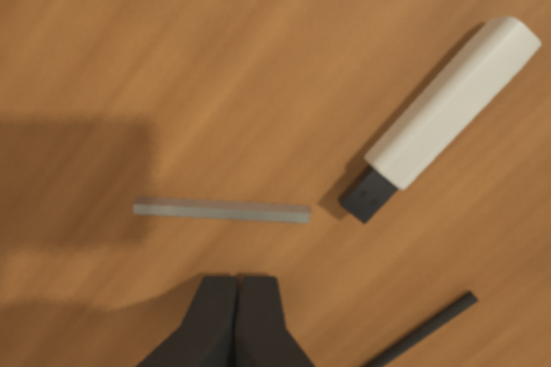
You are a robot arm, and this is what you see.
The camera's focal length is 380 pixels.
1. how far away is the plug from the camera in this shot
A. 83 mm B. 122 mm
A. 83 mm
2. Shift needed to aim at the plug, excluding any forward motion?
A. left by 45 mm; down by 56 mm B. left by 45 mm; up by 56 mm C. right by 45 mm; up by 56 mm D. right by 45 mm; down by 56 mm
C. right by 45 mm; up by 56 mm
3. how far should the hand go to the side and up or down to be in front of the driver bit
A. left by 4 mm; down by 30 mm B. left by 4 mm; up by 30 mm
B. left by 4 mm; up by 30 mm
